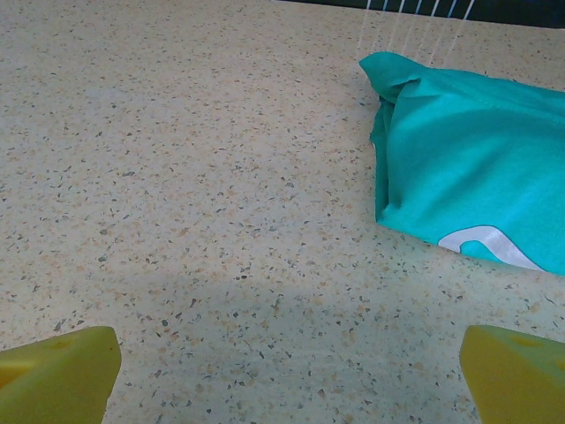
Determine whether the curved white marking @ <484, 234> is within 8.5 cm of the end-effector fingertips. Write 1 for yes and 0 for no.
0
